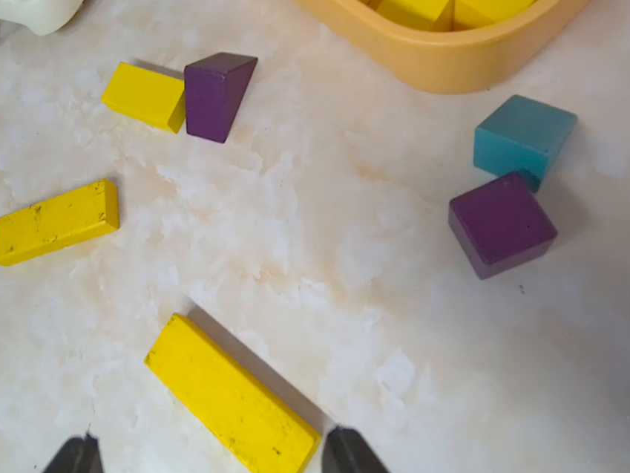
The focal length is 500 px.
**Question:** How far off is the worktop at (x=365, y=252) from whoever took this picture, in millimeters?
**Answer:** 265 millimeters

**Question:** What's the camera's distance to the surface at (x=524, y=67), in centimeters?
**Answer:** 27.3 centimeters

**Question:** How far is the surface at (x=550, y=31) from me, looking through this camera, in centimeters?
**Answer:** 25.0 centimeters

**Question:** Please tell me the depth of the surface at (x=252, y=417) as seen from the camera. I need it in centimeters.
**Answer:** 23.9 centimeters

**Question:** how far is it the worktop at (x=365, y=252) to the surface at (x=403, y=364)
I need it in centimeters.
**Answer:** 5.1 centimeters

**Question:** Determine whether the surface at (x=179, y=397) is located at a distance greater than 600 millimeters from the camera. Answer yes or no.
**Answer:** no

